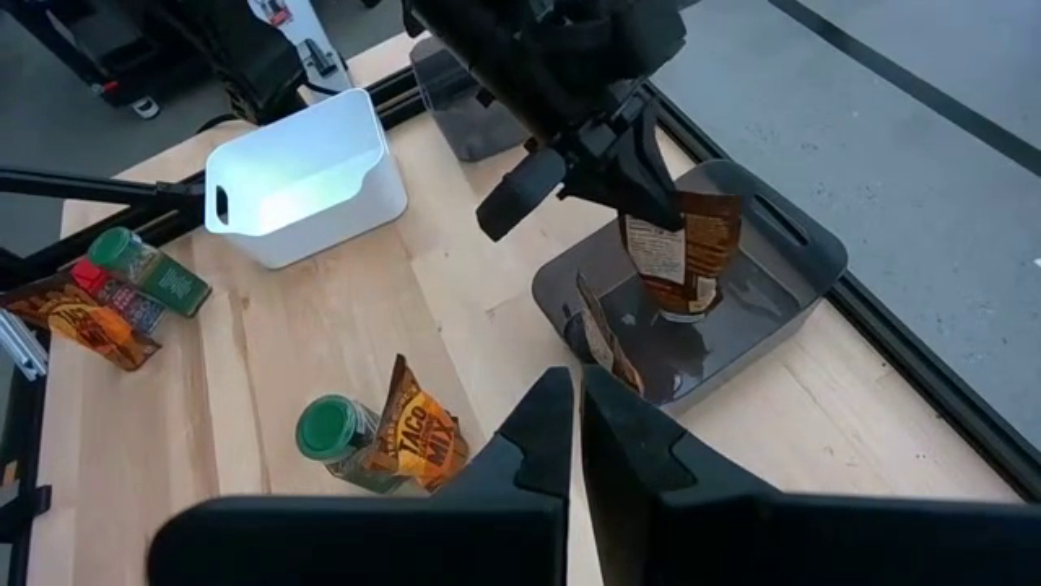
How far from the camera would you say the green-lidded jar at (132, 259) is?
around 506 mm
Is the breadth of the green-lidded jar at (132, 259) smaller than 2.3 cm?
no
